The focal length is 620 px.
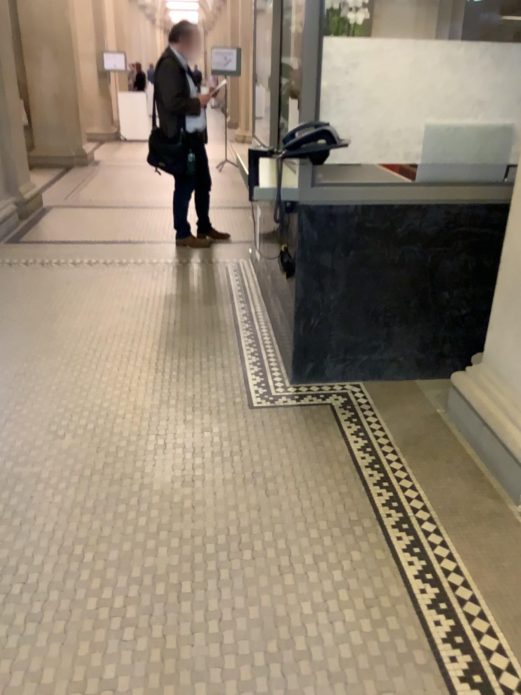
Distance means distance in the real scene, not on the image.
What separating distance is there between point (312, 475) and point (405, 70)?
1758 millimetres

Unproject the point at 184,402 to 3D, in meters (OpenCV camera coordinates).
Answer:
(-0.37, 0.27, 2.98)

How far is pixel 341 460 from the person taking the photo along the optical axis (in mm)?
2539

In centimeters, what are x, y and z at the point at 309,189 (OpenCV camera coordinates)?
(22, -70, 275)

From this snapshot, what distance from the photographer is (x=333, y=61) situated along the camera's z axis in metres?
2.59

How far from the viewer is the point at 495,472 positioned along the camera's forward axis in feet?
7.82

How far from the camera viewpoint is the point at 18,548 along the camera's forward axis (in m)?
2.04

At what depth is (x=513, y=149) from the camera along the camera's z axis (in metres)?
2.77

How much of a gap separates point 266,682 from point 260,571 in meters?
0.39

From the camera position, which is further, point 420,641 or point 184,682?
point 420,641

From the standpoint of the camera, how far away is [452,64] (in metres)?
2.65

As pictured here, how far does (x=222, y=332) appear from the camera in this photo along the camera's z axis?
12.5ft

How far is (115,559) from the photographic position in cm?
200

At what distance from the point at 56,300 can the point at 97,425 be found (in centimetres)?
178

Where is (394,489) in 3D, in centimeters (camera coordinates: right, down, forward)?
(52, 55, 236)

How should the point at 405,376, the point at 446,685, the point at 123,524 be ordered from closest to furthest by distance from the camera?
1. the point at 446,685
2. the point at 123,524
3. the point at 405,376

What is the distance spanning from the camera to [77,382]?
316 cm

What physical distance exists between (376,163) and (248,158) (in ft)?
1.90

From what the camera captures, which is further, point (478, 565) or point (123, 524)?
point (123, 524)

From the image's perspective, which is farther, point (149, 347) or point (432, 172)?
point (149, 347)

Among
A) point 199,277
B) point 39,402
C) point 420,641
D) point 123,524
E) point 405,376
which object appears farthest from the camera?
point 199,277

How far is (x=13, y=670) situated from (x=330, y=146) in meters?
2.09

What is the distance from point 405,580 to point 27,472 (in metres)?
1.48
